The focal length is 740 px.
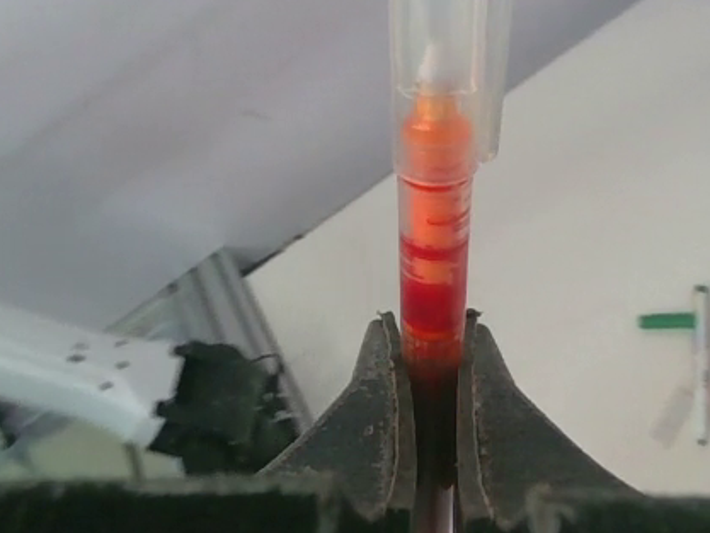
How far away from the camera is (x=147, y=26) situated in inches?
28.17

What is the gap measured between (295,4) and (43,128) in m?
0.272

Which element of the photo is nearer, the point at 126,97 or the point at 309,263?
the point at 126,97

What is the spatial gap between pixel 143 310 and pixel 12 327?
365mm

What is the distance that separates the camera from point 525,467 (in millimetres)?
77

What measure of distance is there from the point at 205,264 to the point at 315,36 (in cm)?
29.1

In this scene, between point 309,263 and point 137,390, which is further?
point 309,263

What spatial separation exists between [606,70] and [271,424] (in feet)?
1.672

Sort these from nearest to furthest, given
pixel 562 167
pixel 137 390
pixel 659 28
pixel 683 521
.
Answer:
pixel 683 521 < pixel 137 390 < pixel 562 167 < pixel 659 28

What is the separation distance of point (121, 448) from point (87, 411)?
24.9 centimetres

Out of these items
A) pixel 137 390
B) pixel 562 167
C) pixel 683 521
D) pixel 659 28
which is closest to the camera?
pixel 683 521

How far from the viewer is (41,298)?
844 millimetres

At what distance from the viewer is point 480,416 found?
0.093m

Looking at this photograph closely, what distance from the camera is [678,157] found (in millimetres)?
651

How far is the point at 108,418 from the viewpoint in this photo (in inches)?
20.73

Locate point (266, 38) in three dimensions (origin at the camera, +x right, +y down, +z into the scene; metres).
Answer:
(-0.088, -0.233, 0.760)

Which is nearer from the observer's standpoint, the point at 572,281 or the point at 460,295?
the point at 460,295

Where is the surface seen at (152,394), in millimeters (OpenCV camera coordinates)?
(-137, 87, 527)

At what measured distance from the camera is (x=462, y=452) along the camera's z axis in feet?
0.276

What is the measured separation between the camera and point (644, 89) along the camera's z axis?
2.383 feet

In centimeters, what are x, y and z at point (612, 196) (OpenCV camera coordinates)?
(24.0, -6.5, 66.0)

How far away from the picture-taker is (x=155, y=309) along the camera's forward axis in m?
0.871

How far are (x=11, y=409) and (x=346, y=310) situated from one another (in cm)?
40.3
